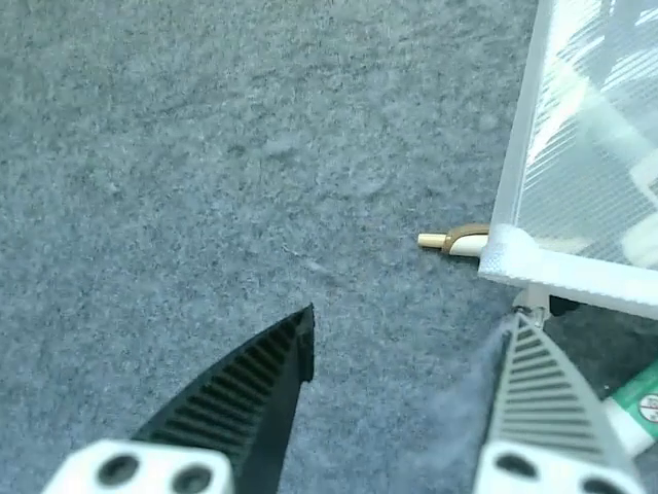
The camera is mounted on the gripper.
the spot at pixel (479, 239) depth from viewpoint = 7 in
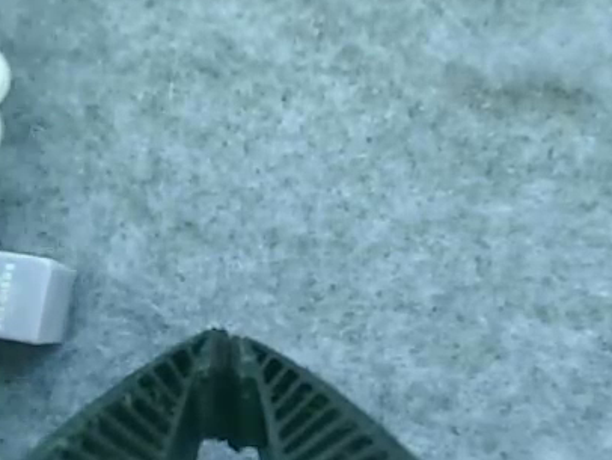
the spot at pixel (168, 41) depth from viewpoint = 6 in
